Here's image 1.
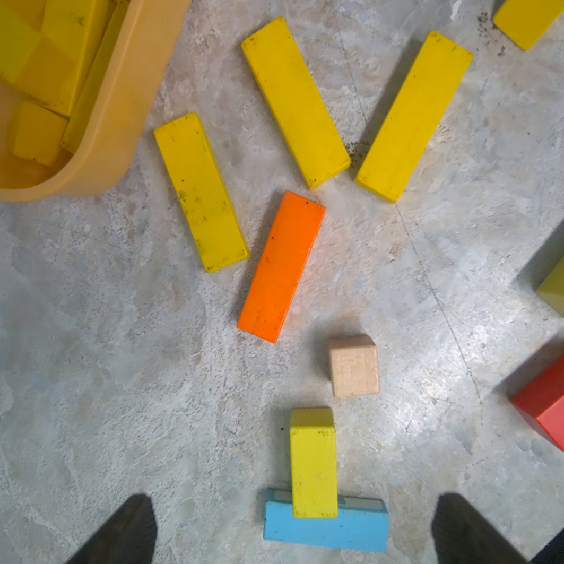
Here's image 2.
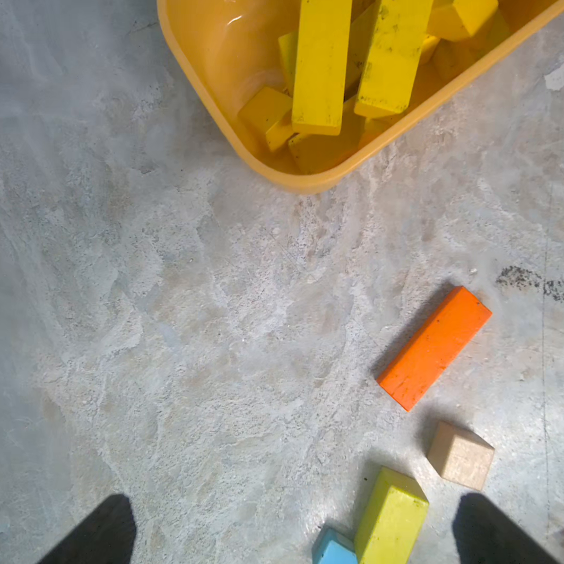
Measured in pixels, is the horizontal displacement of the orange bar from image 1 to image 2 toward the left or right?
right
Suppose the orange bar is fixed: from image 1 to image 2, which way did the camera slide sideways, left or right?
left
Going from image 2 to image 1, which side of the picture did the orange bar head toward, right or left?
left
